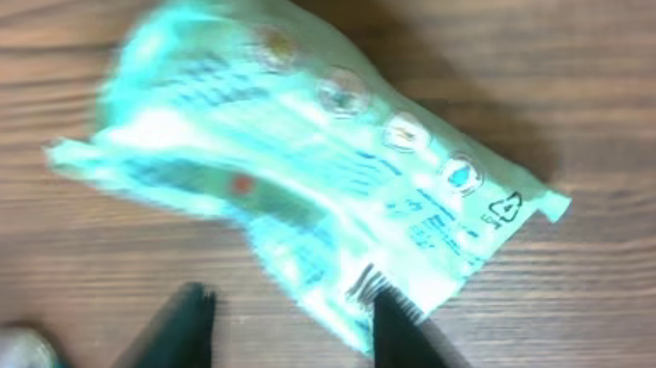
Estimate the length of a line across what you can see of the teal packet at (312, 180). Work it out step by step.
True size ~ 11.1 cm
Edges: (123, 45), (461, 287)
Apparent size = sqrt((461 - 123)**2 + (287 - 45)**2) = 416 px
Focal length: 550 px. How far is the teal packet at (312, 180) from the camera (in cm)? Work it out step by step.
Distance from the camera = focal length * true size / apparent size = 550 * 11.1 / 416 = 14.7 cm
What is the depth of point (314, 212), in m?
0.14
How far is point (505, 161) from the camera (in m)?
0.15
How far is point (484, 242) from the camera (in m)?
0.15
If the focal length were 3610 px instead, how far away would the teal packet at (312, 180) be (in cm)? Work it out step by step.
Distance from the camera = focal length * true size / apparent size = 3610 * 11.1 / 416 = 96.3 cm
